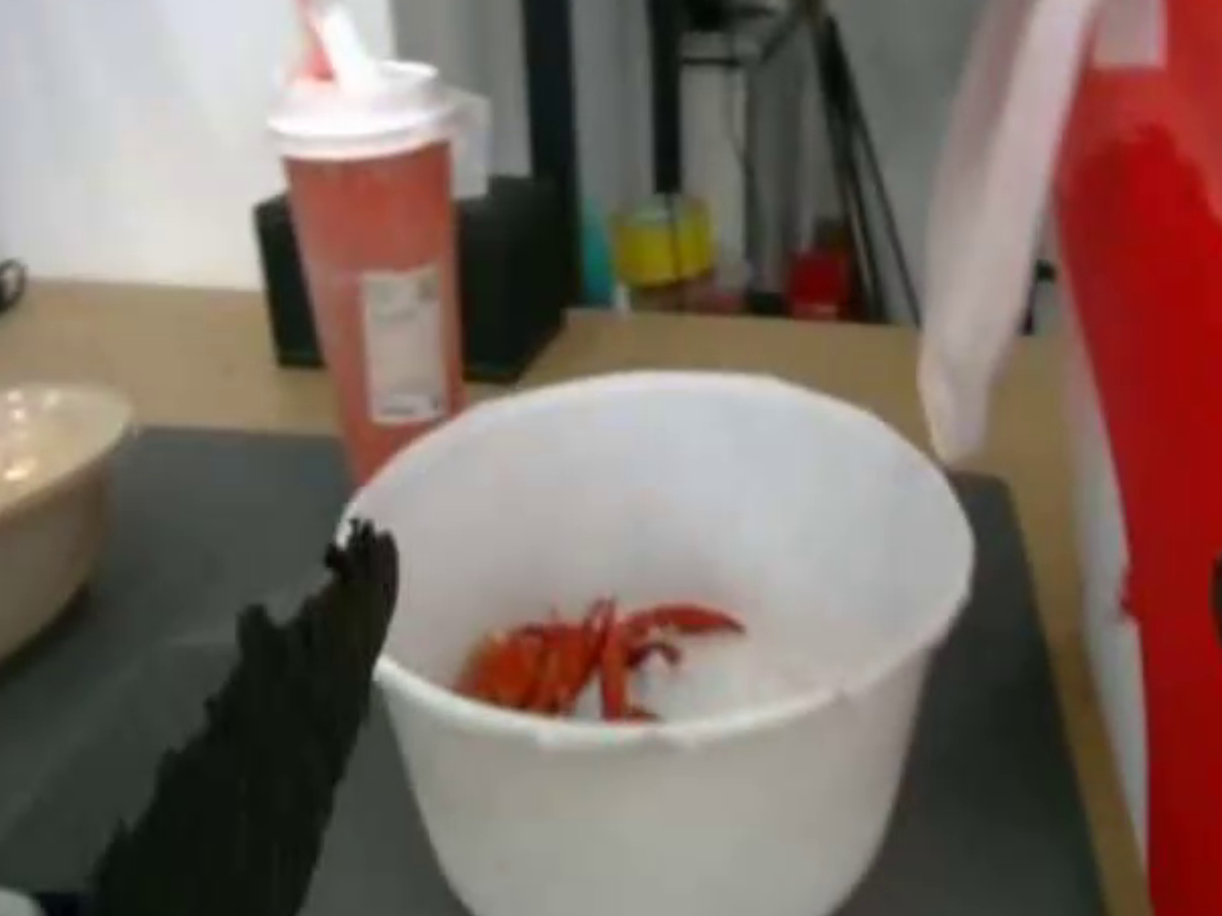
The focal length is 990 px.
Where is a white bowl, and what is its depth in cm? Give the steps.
Location: (671, 848)
Endpoints: (394, 721), (951, 623)
Span in the image = √((951 - 394)² + (721 - 623)²) = 566 px
Physical span ≈ 17.7 cm
Distance = focal length × physical span / span in the image = 990 × 17.7 / 566 = 31.0 cm
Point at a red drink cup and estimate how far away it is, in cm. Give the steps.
Location: (367, 155)
Endpoints: (306, 286), (455, 252)
Span in the image = √((455 - 306)² + (286 - 252)²) = 153 px
Physical span ≈ 7.2 cm
Distance = focal length × physical span / span in the image = 990 × 7.2 / 153 = 46.6 cm
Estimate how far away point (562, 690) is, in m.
0.434
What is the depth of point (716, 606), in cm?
48.0
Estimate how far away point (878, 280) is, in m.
2.860
